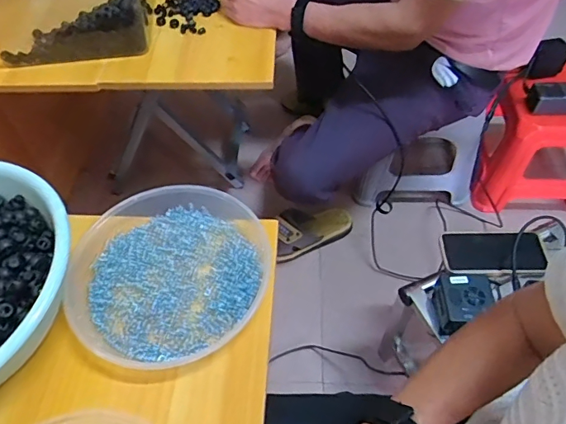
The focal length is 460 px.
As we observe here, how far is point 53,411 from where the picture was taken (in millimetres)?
466

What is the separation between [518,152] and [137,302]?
2.908 ft

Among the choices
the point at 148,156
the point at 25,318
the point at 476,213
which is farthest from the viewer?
the point at 148,156

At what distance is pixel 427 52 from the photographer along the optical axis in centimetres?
85.2

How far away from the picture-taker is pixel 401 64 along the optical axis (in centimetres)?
86.9

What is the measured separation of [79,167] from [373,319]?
83.3cm

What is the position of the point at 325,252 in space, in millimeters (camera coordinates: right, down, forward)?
(102, 97, 1107)

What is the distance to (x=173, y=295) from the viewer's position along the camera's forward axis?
0.525 metres

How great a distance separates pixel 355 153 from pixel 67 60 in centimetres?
54.0

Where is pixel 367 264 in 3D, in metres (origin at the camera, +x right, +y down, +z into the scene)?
(0.204, 0.127, 1.111)

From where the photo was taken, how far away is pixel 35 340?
1.502ft

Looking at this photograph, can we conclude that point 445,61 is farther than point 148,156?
No

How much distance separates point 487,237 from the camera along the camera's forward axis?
0.769m

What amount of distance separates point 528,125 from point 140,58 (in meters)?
0.808

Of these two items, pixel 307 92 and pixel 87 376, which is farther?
pixel 307 92

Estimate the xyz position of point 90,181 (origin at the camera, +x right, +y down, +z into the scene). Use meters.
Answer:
(-0.512, -0.082, 1.220)

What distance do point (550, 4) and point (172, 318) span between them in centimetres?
78.7

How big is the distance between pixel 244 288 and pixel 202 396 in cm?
12.0

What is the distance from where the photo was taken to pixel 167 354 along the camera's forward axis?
0.484m

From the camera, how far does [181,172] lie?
1.335 meters

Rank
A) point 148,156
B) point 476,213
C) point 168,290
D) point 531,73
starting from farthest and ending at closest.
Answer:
point 148,156 > point 476,213 > point 531,73 > point 168,290

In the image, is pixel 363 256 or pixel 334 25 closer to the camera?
pixel 334 25

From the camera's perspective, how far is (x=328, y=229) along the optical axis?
112.4 centimetres
